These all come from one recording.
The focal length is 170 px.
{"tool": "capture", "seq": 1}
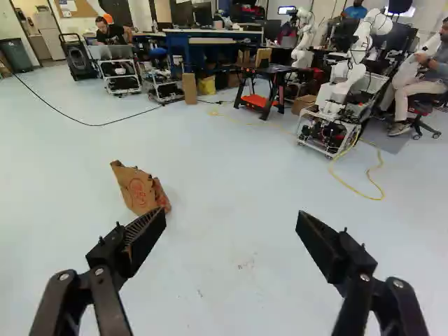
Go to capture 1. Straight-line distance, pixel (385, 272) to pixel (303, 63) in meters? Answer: From pixel (385, 272) to pixel (303, 63) it is 2.611 m.
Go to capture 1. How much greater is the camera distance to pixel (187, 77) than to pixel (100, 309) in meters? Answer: Taking pixel (100, 309) as the reference, pixel (187, 77) is farther away by 2.468 m.
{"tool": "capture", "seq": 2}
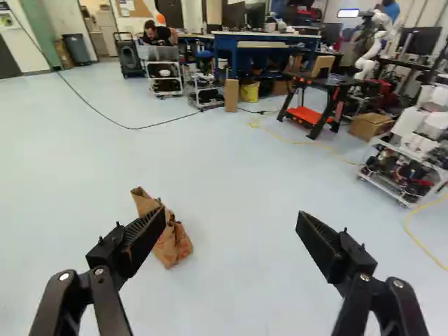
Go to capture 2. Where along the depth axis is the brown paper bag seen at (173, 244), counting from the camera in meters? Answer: The brown paper bag seen at (173, 244) sits 0.785 m from the camera.
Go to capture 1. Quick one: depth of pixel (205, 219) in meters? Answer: Pixel (205, 219) is at a depth of 1.130 m.
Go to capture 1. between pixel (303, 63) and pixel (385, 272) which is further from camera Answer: Of pixel (303, 63) and pixel (385, 272), the camera is farther from pixel (303, 63).
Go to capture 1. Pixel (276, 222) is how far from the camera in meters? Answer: From where the picture was taken, pixel (276, 222) is about 1.135 m away.
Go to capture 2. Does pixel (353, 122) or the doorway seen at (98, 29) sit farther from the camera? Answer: For pixel (353, 122) versus the doorway seen at (98, 29), the deeper object is the doorway seen at (98, 29).
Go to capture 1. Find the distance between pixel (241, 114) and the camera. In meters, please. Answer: The distance between the camera and pixel (241, 114) comes out to 2.491 m.
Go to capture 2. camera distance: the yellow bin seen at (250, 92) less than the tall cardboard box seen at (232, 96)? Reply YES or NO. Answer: NO
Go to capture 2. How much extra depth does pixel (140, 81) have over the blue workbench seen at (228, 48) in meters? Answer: The front-to-back separation from the blue workbench seen at (228, 48) back to pixel (140, 81) is 1.597 m.
